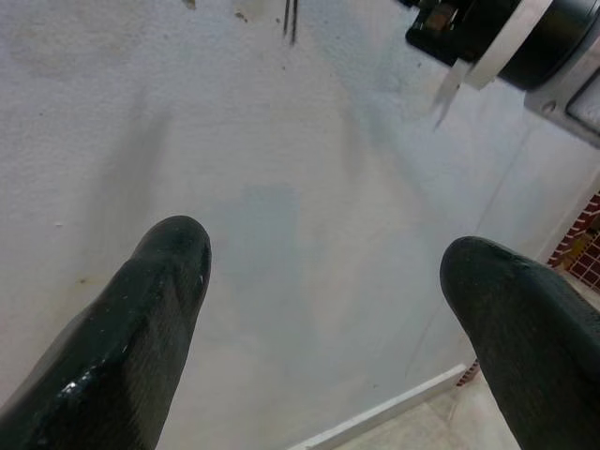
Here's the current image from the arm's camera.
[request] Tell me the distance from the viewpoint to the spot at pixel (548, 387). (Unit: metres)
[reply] 0.065 m
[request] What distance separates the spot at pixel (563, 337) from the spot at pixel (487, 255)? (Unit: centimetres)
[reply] 3.0 cm
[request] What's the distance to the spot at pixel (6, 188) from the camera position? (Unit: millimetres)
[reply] 241 mm
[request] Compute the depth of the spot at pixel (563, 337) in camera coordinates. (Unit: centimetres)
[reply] 6.2 cm
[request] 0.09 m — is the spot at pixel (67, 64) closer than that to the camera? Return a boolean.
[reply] false
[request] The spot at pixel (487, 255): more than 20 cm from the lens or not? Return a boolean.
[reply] false
